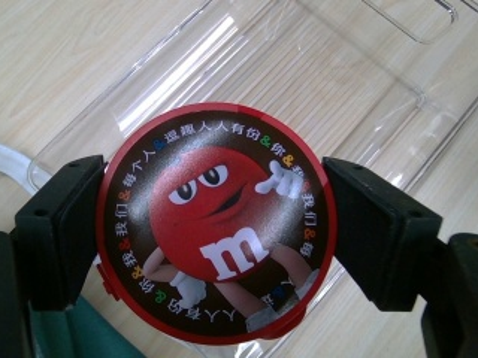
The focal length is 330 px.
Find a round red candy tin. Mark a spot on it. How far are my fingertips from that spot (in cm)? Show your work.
Where the fingertips would meet: at (220, 184), depth: about 11.2 cm
Round red candy tin: at (215, 214), depth: about 8.5 cm
Ahead = object depth - fingertip depth = 8.5 - 11.2 = -2.7 cm
Right of the fingertips: about -0.3 cm
Down from the fingertips: about 0.7 cm
Straight-line distance = sqrt(ahead^2 + right^2 + down^2) = sqrt((-2.7)^2 + (-0.3)^2 + 0.7^2) = 2.8 cm
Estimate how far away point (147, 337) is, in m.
0.232
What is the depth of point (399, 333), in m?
0.234
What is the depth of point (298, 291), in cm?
8.2
